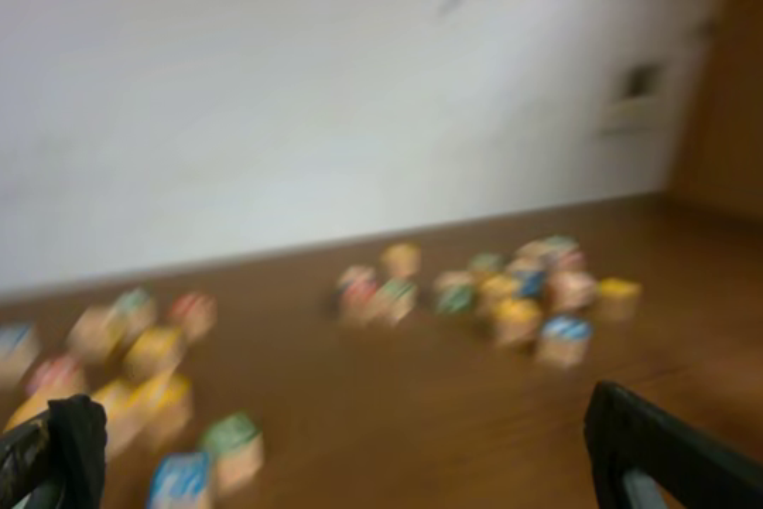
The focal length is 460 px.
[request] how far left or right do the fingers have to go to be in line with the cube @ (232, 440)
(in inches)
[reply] 2.6 inches to the left.
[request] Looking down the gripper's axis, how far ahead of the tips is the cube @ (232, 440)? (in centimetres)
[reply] That'd be 14.9 centimetres.
